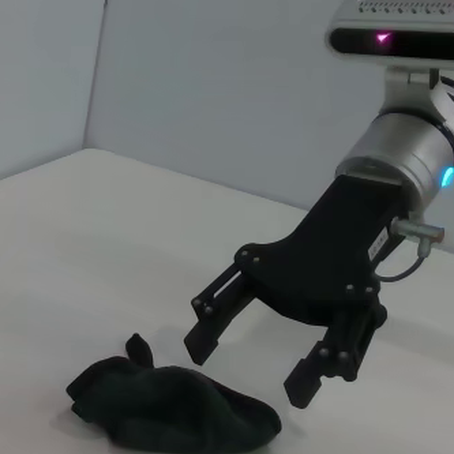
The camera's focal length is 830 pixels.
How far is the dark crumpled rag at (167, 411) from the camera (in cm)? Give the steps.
Real size ≈ 11.0 cm
Edge pixels: (87, 368), (243, 453)
Size in pixels = √((243 - 87)² + (453 - 368)²) = 178 px
Depth = focal length × real size / size in pixels = 830 × 11.0 / 178 = 51.3 cm
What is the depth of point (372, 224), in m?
0.476
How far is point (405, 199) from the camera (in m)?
0.492
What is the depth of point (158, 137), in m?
1.022
